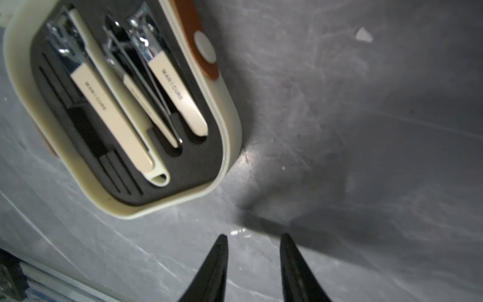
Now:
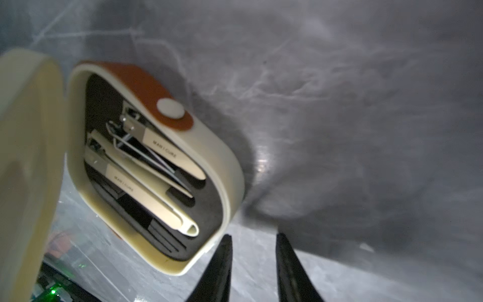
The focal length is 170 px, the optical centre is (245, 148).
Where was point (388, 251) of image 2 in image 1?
[392, 34]
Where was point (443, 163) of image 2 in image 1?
out of view
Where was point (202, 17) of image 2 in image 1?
out of view
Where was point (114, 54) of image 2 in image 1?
out of view
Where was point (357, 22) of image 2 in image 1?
out of view
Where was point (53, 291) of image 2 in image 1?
out of view
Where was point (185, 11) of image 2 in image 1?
out of view
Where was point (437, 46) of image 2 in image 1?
out of view
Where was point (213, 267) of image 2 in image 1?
on the gripper
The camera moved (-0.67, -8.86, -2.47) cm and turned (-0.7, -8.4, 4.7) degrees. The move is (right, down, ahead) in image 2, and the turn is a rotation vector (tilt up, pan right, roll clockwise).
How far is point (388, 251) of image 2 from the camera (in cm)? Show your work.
In image 1: (392, 34)
Lens distortion: small, but non-square pixels can throw off triangulation
Depth: about 7.8 cm
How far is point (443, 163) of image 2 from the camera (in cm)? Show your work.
In image 1: out of view, so can't triangulate
Depth: about 6.0 cm
